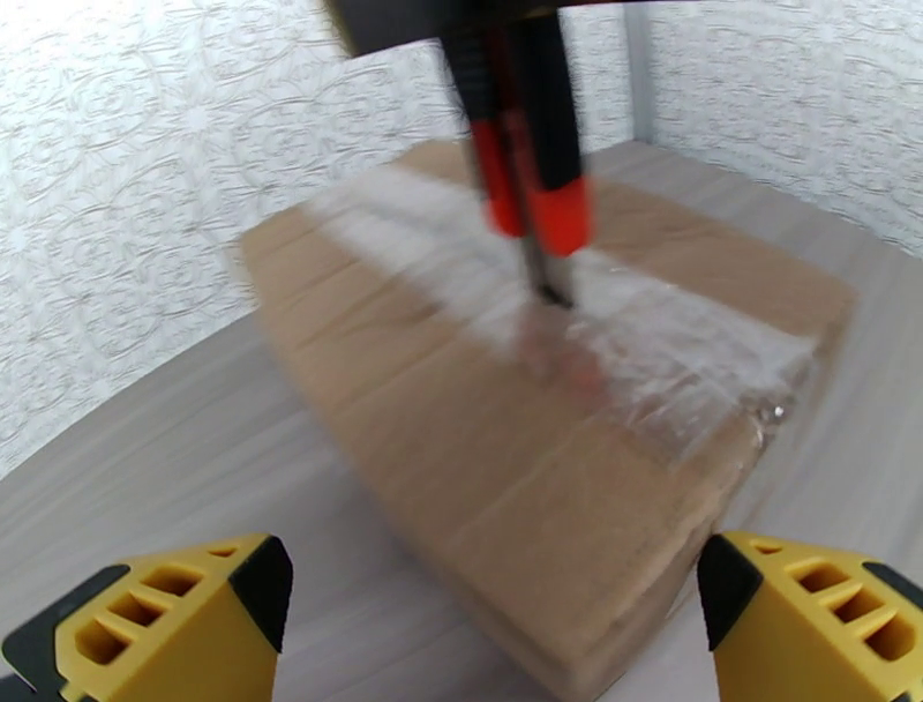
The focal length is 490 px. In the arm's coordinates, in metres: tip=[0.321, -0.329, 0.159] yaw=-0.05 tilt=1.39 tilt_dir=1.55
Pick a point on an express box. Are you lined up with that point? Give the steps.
Express box: pixel (462, 463)
Going straight down, the gripper lands at: (495, 573)
Error right in the picture ≈ -0.005 m
Error up in the picture ≈ 0.024 m
Picture right, in the arm's axes = (cos(yaw), sin(yaw)) = (cos(-0.05), sin(-0.05)) = (0.999, -0.050)
Picture up, in the arm's axes = (-sin(yaw), cos(yaw)) = (0.050, 0.999)
Move = error right × picture right + error up × picture up = -0.005 × (0.999, -0.050) + 0.024 × (0.050, 0.999) = (-0.004, 0.024) m
New position = tip + move = (0.321, -0.329) + (-0.004, 0.024) = (0.317, -0.305) m
Length of the move = √((-0.004)² + 0.024²) = 0.024 m
Lined up (within 0.02 m)? 0.024 ≥ 0.02, so no
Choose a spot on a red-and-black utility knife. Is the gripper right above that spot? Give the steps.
Red-and-black utility knife: pixel (532, 173)
Going straight down, the gripper lands at: (495, 573)
Error right in the picture ≈ 0.018 m
Error up in the picture ≈ 0.065 m
Picture right, in the arm's axes = (cos(yaw), sin(yaw)) = (cos(-0.05), sin(-0.05)) = (0.999, -0.050)
Picture up, in the arm's axes = (-sin(yaw), cos(yaw)) = (0.050, 0.999)
Move = error right × picture right + error up × picture up = 0.018 × (0.999, -0.050) + 0.065 × (0.050, 0.999) = (0.021, 0.064) m
New position = tip + move = (0.321, -0.329) + (0.021, 0.064) = (0.342, -0.265) m
Length of the move = √(0.021² + 0.064²) = 0.067 m
Lined up (within 0.02 m)? 0.067 ≥ 0.02, so no
